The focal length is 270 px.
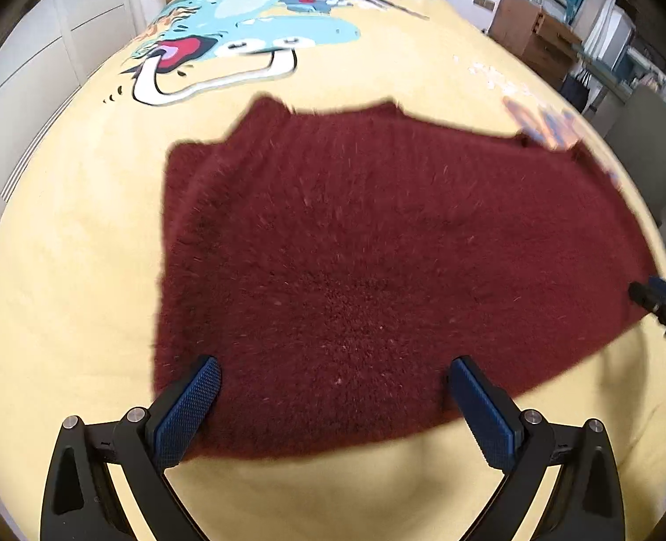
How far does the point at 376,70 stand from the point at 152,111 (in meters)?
0.26

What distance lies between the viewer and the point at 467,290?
13.8 centimetres

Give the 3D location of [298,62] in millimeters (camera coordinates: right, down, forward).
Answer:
(-42, -256, 259)

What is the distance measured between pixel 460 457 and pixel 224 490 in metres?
0.12

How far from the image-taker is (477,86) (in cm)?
28.0

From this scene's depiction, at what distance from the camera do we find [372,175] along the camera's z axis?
0.16 meters

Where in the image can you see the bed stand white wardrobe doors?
(43, 46)

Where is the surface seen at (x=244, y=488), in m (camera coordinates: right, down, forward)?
(-0.042, 0.103, 0.092)

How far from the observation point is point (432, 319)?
13.0 cm

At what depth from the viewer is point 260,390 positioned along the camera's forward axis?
11.0cm

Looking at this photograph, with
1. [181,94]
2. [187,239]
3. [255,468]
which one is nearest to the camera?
[255,468]

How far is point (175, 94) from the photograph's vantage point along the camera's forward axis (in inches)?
8.82

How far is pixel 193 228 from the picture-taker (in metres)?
0.13

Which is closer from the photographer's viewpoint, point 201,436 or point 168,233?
point 201,436

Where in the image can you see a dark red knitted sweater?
[375, 262]

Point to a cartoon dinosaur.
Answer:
[242, 38]

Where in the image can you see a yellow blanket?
[66, 289]

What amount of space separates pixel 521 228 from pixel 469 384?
0.436ft

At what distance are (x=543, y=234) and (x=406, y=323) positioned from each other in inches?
5.56

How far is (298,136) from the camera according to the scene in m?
0.16

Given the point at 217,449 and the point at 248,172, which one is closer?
the point at 217,449
